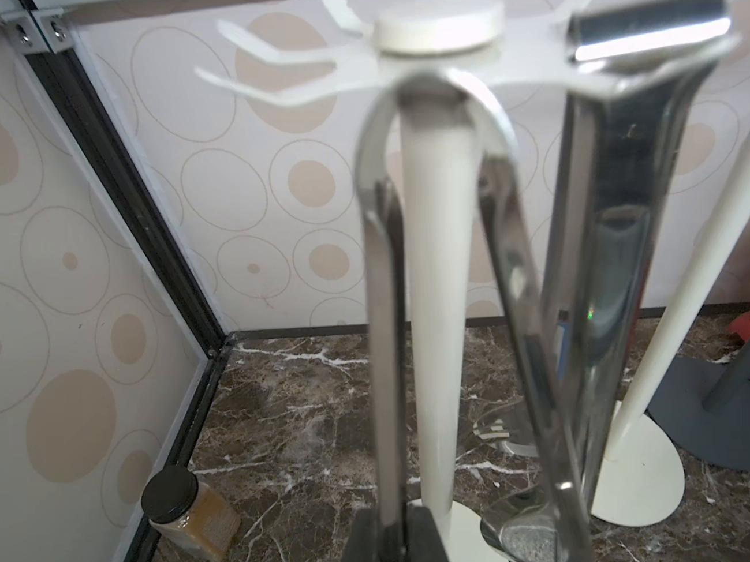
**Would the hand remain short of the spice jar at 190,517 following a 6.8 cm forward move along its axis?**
yep

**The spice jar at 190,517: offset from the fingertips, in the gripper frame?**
left: 17.5 cm, down: 21.3 cm and forward: 16.1 cm

